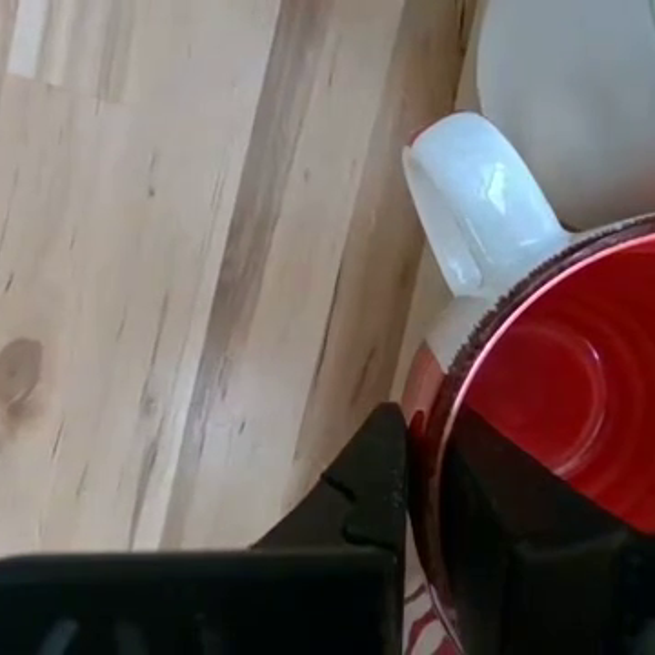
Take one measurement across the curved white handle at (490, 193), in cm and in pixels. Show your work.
Real size ≈ 2.1 cm
Endpoints: (425, 235), (528, 169)
Size in the image = √((528 − 425)² + (235 − 169)²) = 122 px
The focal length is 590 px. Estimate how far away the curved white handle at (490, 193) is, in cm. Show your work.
Distance = focal length × real size ÷ size in the image = 590 × 2.1 ÷ 122 = 10.2 cm
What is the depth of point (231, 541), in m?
0.240
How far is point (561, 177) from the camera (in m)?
0.133
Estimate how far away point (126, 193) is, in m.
0.218
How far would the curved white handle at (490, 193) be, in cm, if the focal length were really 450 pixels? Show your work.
Distance = focal length × real size ÷ size in the image = 450 × 2.1 ÷ 122 = 7.7 cm
